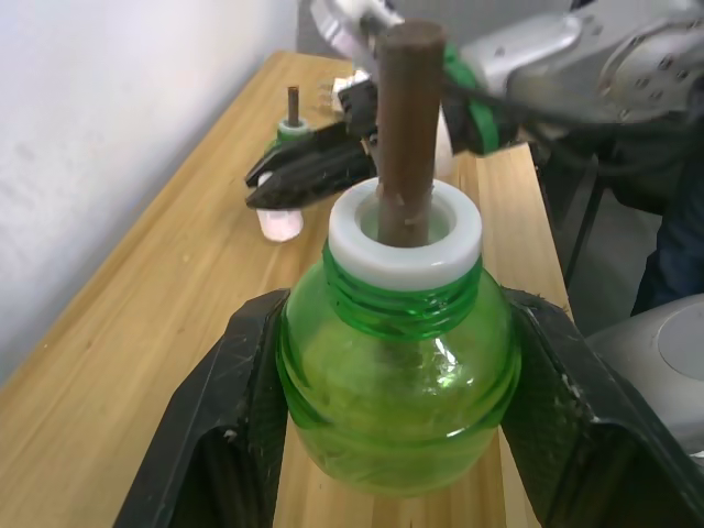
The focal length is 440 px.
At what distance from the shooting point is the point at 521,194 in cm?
34.0

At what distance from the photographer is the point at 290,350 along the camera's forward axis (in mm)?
73

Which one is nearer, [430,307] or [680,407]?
[430,307]

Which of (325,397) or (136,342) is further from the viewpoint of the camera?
(136,342)

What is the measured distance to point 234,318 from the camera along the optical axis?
7.7 cm

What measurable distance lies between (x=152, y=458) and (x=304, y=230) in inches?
9.20

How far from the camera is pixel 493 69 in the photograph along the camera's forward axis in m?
0.213

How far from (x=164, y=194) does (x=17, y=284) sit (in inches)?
4.54

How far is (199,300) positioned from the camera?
0.783 ft

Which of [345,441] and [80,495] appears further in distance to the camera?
[80,495]

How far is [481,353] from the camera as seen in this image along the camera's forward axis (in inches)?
2.72

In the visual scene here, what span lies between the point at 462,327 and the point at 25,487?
0.635 feet

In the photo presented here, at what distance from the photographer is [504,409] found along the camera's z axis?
0.244 ft

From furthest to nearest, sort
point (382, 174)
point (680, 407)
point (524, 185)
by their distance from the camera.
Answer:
point (524, 185) > point (680, 407) > point (382, 174)

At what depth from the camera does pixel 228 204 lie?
0.301 m

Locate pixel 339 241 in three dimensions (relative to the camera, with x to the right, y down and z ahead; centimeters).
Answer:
(-0.2, -0.3, 6.5)

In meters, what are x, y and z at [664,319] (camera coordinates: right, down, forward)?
(0.214, 0.039, 0.291)

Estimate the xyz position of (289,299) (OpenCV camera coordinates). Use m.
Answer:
(-0.011, 0.007, 0.079)

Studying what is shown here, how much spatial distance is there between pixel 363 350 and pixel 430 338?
0.011m

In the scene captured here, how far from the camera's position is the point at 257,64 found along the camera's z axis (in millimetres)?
510

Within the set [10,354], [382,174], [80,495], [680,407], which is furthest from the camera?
[680,407]

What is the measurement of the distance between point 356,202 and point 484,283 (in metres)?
0.026
